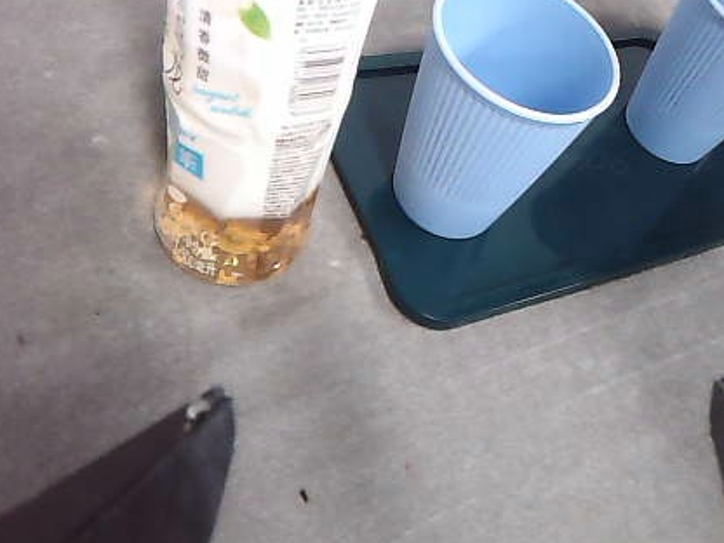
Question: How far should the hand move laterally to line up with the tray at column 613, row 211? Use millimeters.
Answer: 76 millimeters right to line up with the tray at column 613, row 211.

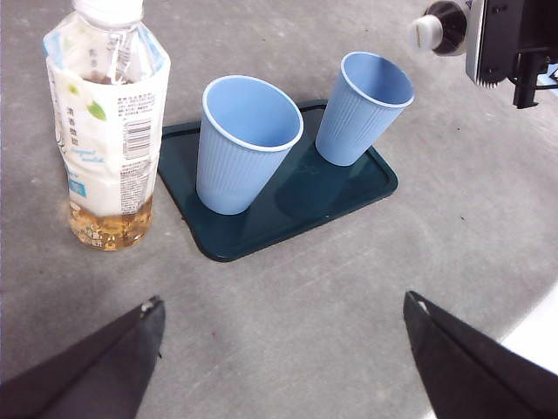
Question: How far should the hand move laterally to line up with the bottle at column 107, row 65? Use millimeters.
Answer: 91 millimeters left to line up with the bottle at column 107, row 65.

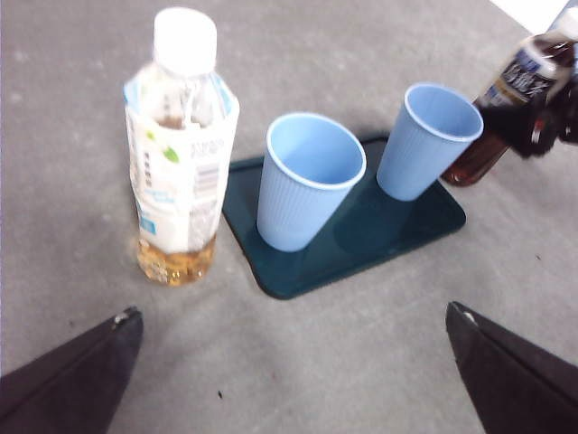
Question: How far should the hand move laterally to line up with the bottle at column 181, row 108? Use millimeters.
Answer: 62 millimeters left to line up with the bottle at column 181, row 108.

